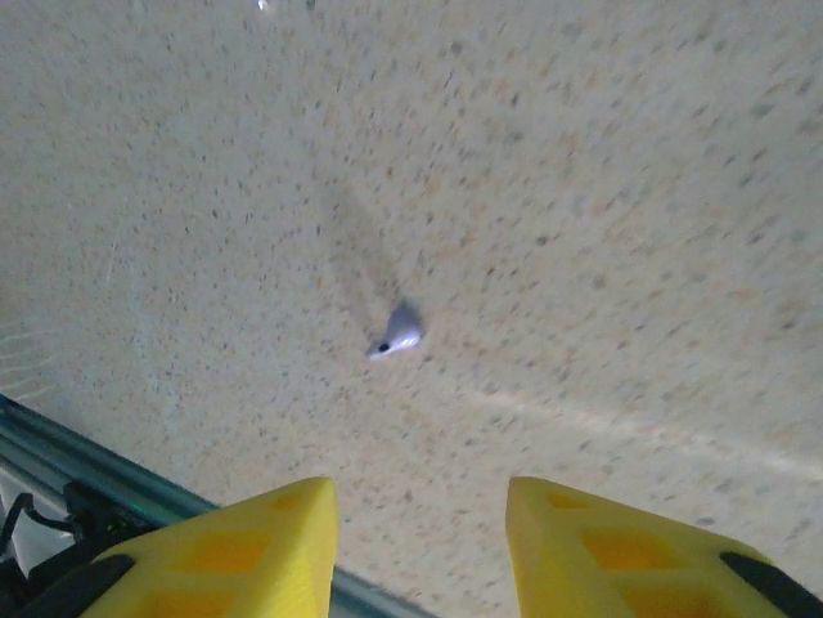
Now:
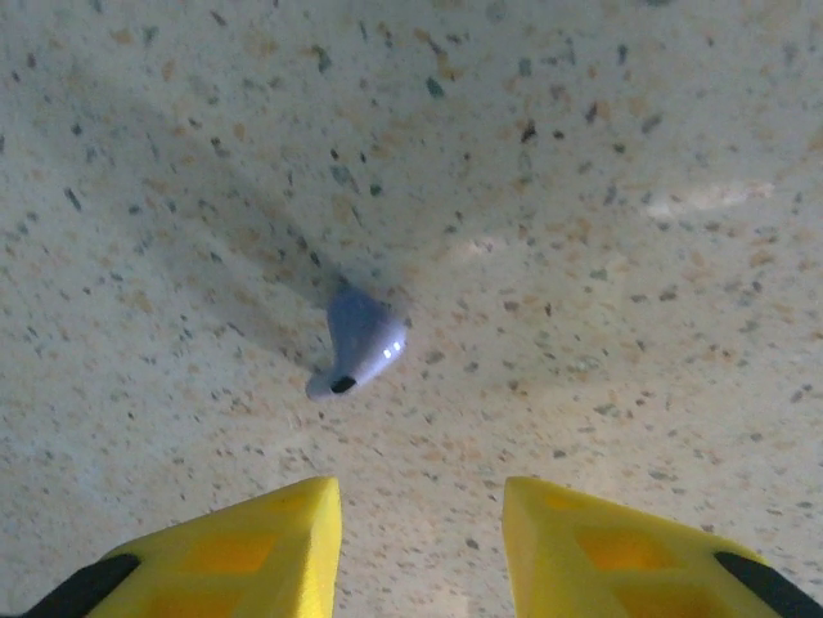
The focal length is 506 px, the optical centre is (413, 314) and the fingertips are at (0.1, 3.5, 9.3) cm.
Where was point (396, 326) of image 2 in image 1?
[418, 332]
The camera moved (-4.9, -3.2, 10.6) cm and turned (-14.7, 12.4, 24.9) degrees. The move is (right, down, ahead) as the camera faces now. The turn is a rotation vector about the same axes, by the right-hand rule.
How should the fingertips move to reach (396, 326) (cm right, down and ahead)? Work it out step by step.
In image 1: (418, 332)
Lens distortion: small
With the camera's turn undone = (418, 332) rotated by (14.7, -12.4, -24.9) degrees = (287, 223)
Parallax in x = 287 - 396 = -109 px
Pixels from centre = 287 - 413 = -126 px
Depth = (focal length * move right - pixels from centre * move ahead) / parallax = (506 * (-4.9) - (-126) * 10.6) / (-109) = (-2479.4 - (-1335.6)) / (-109) = -1143.8 / (-109) = 10.5 cm
Right of the camera = (x - centre x) * depth / focal length = (396 - 413) * 10.5 / 506 = -0.4 cm
Down from the camera = (y - centre y) * depth / focal length = (326 - 314) * 10.5 / 506 = 0.2 cm
From the fingertips = (right, down, depth) - fingertips = (-0.4, 0.2, 10.5) - (0.1, 3.5, 9.3) = (-0.5, -3.3, 1.2) cm
Is that point where the fingertips would close? no
